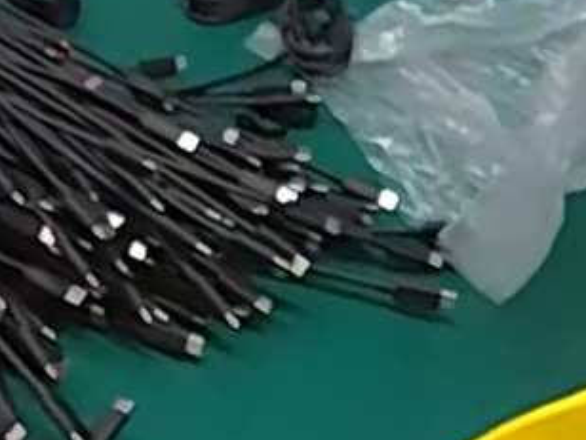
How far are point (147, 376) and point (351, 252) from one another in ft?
0.399

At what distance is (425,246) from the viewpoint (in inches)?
24.83

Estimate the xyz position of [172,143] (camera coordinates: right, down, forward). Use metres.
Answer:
(-0.055, -0.034, 0.607)

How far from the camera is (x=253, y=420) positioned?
0.543 metres

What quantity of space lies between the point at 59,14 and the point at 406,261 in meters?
0.257

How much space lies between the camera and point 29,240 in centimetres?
56.1

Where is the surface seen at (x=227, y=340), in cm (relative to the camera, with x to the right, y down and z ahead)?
(-2.8, 5.0, 56.7)

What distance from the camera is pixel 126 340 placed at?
1.855ft

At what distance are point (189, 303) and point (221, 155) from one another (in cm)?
7.3

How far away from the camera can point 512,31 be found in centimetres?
73.9

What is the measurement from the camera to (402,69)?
2.423 ft

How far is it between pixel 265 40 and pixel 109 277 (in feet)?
0.820

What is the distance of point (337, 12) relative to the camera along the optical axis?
0.757 metres

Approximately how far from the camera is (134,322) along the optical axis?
557 millimetres

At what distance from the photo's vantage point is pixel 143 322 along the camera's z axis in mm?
553

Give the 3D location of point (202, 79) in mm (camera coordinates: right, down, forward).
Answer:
(-49, -76, 722)
